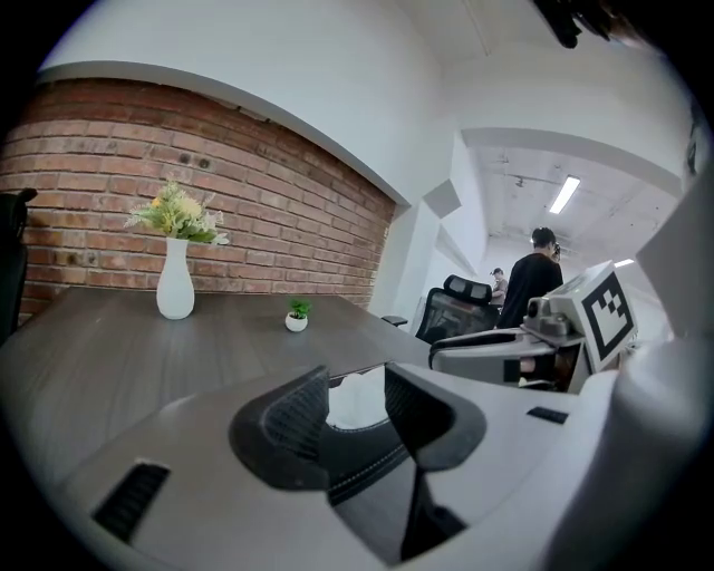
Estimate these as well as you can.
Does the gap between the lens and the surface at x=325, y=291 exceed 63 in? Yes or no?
No.
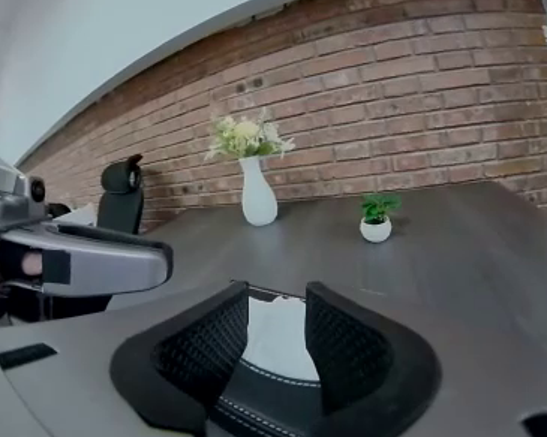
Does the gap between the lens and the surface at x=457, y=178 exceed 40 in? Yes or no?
No.
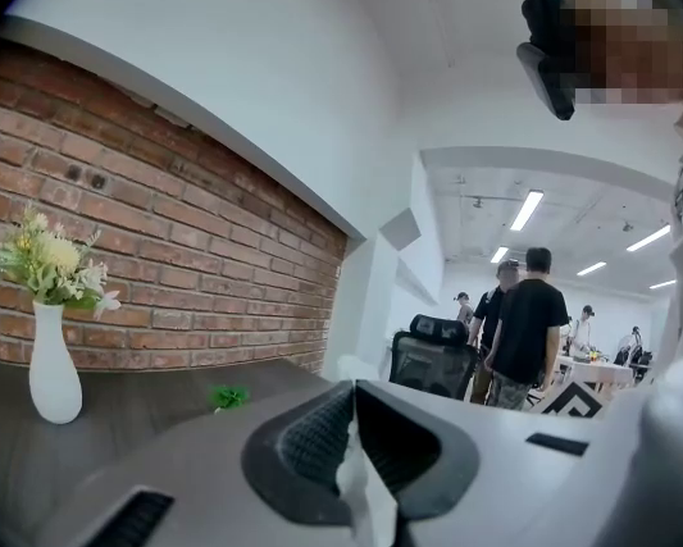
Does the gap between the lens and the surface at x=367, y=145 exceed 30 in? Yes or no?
Yes.
